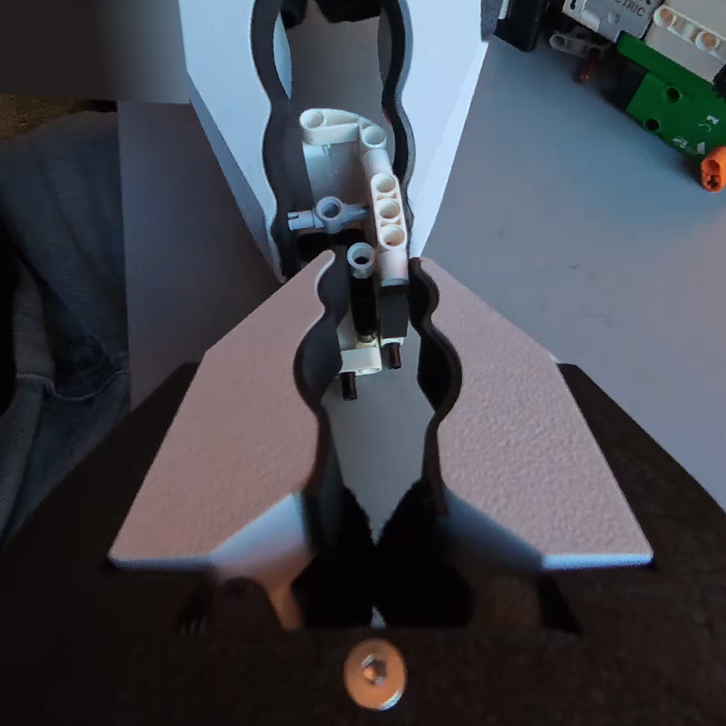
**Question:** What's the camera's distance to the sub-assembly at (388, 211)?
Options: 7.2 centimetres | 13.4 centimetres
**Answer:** 13.4 centimetres

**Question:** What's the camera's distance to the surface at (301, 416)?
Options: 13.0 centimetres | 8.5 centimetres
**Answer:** 8.5 centimetres

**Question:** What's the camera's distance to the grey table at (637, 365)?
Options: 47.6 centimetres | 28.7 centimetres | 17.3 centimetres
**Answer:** 17.3 centimetres

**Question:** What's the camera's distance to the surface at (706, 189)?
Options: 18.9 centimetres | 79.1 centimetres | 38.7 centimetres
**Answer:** 18.9 centimetres

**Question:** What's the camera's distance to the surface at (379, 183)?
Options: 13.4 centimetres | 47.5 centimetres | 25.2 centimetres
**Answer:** 13.4 centimetres

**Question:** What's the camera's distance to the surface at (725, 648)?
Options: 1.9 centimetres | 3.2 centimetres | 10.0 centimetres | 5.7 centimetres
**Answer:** 5.7 centimetres

